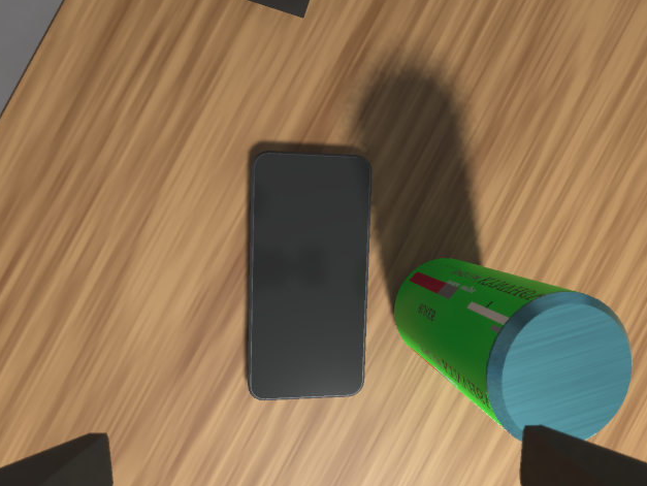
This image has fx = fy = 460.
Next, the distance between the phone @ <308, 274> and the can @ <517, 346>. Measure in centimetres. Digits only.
13

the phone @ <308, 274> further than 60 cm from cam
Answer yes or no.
no

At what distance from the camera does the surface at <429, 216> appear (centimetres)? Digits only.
30

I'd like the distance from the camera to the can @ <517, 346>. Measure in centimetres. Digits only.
18

